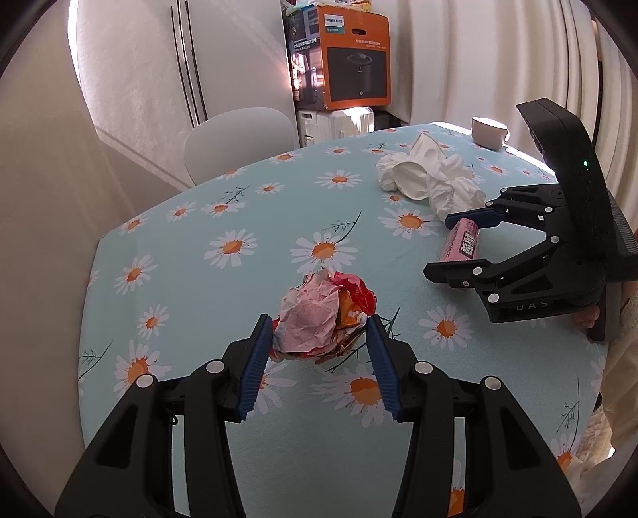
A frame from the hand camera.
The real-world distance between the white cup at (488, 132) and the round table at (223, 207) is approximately 60.0 cm.
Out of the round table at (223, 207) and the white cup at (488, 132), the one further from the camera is the white cup.
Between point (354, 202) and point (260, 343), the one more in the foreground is point (260, 343).
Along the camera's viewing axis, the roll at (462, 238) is 17.7 cm out.
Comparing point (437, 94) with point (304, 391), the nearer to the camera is point (304, 391).
